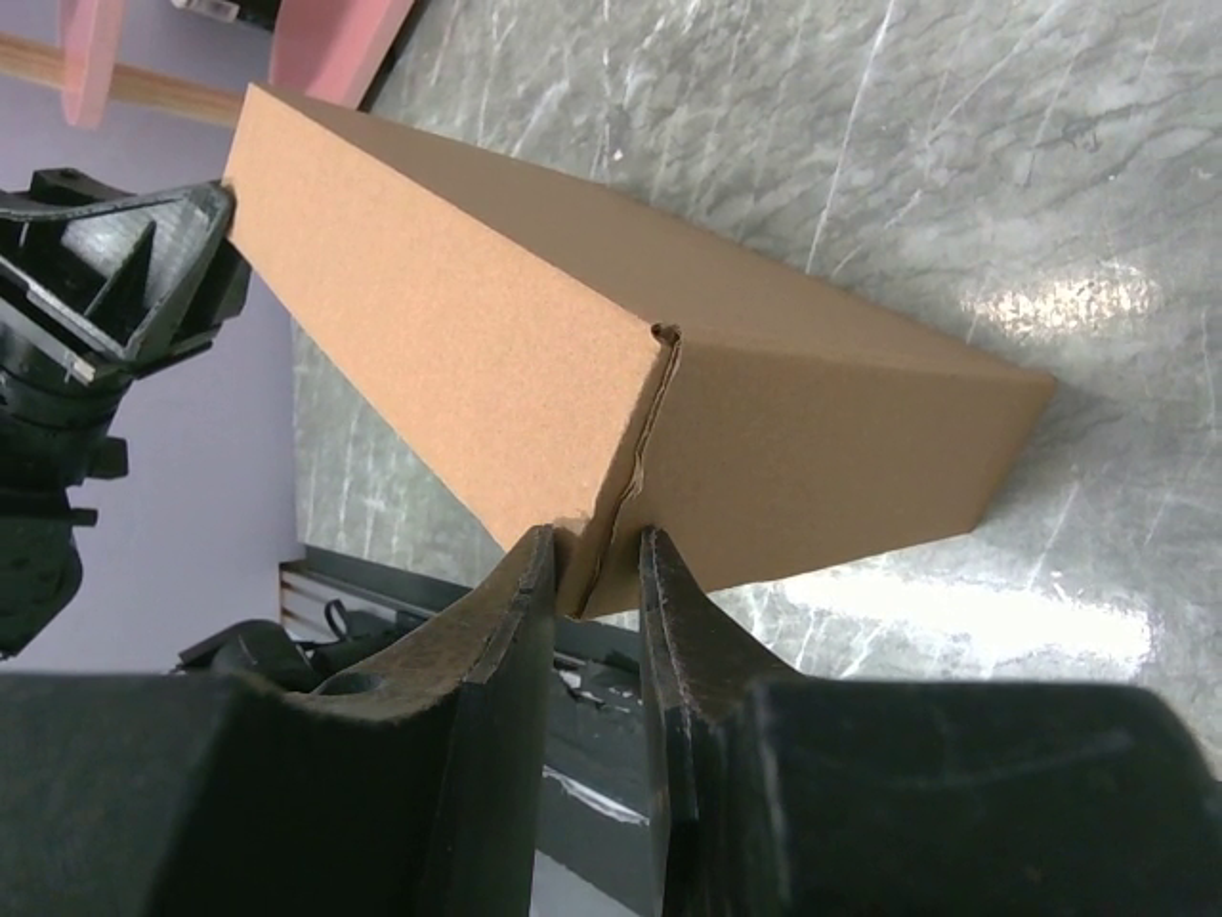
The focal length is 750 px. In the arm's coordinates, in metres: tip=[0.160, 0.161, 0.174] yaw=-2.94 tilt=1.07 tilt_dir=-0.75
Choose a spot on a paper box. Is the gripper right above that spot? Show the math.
Paper box: at (604, 371)
Spot straight below the gripper: (975, 480)
Offset right in the image ≈ 0.010 m, ignoring height (the point only appears left of the landing spot because of the viewpoint)
Offset up in the image ≈ 0.034 m
Image right, in the arm's axes = (cos(yaw), sin(yaw)) = (cos(-2.94), sin(-2.94)) = (-0.980, -0.200)
Image up, in the arm's axes = (-sin(yaw), cos(yaw)) = (0.200, -0.980)
Move = offset right × image right + offset up × image up = 0.010 × (-0.980, -0.200) + 0.034 × (0.200, -0.980) = (-0.003, -0.035) m
New position = tip + move = (0.160, 0.161) + (-0.003, -0.035) = (0.157, 0.126) m
Distance to move = √((-0.003)² + (-0.035)²) = 0.035 m
Lined up (within 0.02 m)? 0.035 ≥ 0.02, so no
